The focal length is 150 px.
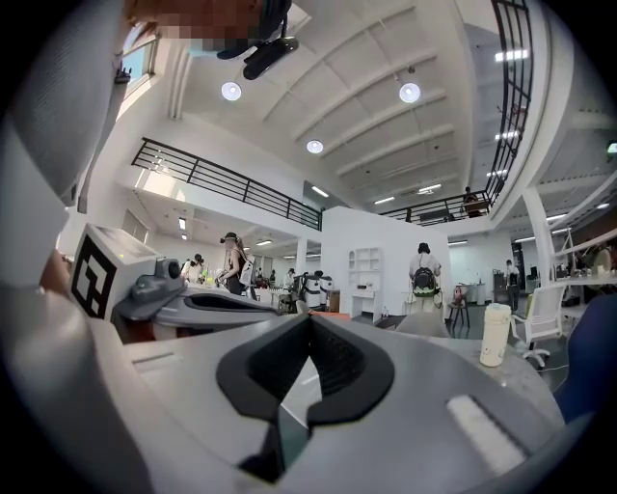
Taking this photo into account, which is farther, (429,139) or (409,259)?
(429,139)

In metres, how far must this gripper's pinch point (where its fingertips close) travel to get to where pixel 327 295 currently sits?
4.263

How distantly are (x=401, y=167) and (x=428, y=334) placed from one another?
7401 mm

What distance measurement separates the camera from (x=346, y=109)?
3814 millimetres

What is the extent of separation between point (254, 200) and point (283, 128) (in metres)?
3.194

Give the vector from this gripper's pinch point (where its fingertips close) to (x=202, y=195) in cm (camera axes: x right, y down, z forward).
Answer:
(-259.1, -116.9, 279.8)

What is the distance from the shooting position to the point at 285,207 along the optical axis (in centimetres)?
481.9

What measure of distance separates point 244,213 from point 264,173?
1683 millimetres

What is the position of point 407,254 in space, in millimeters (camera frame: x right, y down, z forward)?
(2373, 301, 3234)

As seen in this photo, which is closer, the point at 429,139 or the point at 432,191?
the point at 429,139

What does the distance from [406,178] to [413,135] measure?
2.421 metres

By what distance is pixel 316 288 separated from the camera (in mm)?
3886

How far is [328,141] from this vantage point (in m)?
5.208

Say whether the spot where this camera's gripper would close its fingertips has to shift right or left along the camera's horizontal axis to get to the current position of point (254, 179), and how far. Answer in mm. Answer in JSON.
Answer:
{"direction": "left", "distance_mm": 1767}

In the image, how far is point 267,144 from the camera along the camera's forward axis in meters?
4.495

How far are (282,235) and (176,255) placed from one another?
549.0cm

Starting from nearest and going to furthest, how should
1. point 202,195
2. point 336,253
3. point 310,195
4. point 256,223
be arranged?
point 202,195, point 256,223, point 336,253, point 310,195

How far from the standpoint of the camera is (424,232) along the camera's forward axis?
3.054 meters

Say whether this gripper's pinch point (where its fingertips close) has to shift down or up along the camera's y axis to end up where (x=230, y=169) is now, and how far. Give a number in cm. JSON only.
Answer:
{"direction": "up", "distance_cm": 212.5}

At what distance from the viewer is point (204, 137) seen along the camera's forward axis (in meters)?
3.023

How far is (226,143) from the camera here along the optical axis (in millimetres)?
3488

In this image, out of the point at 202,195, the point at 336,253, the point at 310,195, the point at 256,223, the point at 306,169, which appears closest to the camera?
the point at 202,195

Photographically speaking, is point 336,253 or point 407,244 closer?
point 407,244

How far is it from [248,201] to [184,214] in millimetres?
2083

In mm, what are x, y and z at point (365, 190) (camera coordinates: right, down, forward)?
(3078, -2945, 7762)

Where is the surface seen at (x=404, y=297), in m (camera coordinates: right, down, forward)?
(2.093, 1.258, 2.851)

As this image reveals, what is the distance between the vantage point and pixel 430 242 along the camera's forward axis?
2912mm
